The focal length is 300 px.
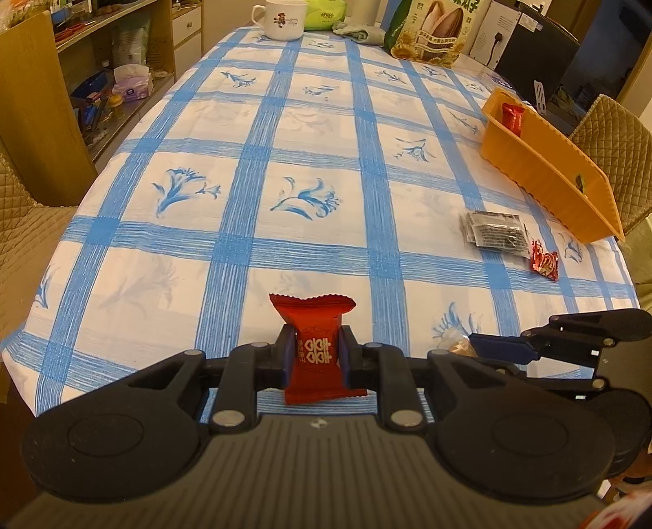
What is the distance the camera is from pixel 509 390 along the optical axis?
0.203 ft

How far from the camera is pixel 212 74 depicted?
0.37 metres

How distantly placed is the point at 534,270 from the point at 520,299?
0.04m

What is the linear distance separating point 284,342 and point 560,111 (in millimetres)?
3723

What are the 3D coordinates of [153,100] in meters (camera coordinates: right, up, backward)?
(-0.602, 0.576, -0.892)

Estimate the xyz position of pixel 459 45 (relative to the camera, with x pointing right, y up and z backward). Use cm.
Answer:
(32.7, 49.2, -52.2)

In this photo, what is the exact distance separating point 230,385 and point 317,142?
0.934 feet

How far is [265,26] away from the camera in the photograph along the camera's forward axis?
46.3cm

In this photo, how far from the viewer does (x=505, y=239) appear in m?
0.26

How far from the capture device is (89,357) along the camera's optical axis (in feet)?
0.52

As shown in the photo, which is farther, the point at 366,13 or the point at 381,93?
the point at 366,13

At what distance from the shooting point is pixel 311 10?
1.674 feet

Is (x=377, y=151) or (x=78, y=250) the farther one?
(x=377, y=151)

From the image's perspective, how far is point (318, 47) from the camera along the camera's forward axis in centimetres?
48.8

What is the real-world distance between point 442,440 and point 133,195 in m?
0.28

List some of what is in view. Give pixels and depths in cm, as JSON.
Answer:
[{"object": "red candy", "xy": [312, 346], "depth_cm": 14.2}]

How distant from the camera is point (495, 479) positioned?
0.04 m

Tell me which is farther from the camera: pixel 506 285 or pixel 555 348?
pixel 506 285
